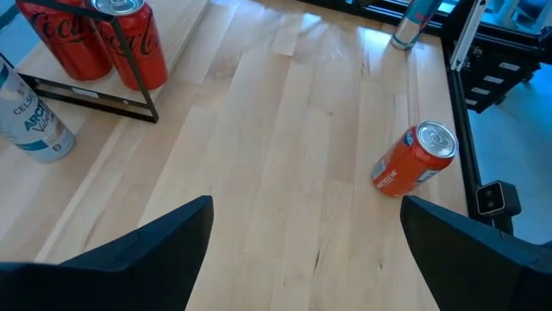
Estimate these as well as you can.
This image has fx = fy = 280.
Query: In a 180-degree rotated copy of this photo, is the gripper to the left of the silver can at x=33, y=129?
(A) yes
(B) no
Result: A
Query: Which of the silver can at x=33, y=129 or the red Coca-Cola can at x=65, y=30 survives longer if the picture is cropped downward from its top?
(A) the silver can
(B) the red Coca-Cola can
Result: A
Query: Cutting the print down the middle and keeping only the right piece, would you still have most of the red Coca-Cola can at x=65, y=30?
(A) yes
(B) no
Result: B
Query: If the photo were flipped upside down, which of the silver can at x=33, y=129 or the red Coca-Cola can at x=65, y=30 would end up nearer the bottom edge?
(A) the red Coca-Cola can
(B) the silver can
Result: A
